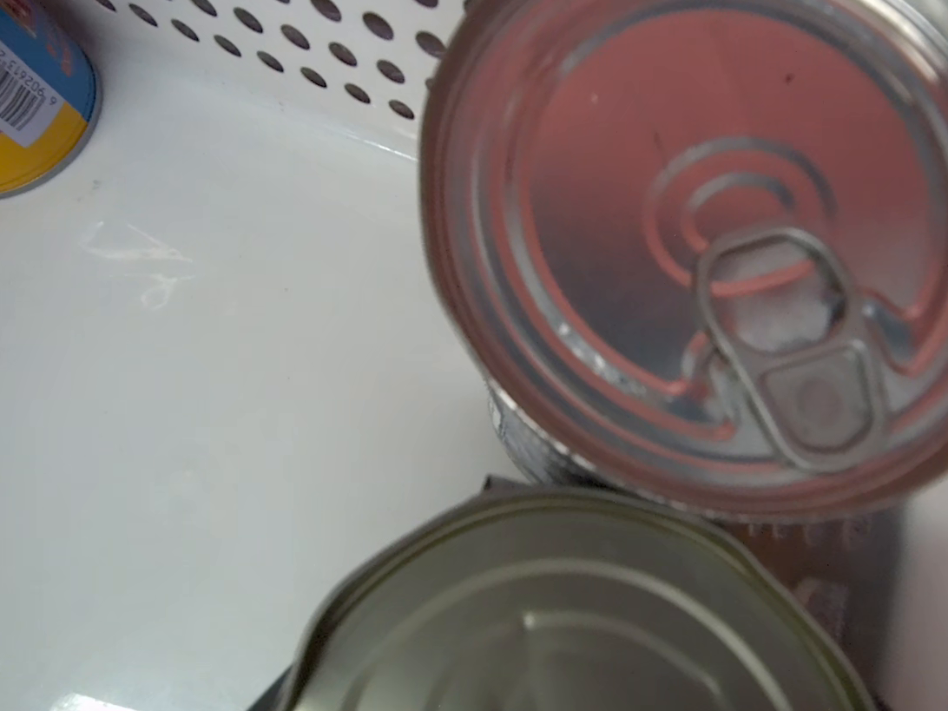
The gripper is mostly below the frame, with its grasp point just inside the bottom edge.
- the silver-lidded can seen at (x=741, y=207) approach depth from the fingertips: 1.9 centimetres
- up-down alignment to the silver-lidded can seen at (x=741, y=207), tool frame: 6.9 centimetres up
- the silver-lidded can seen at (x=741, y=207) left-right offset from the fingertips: 2.5 centimetres right
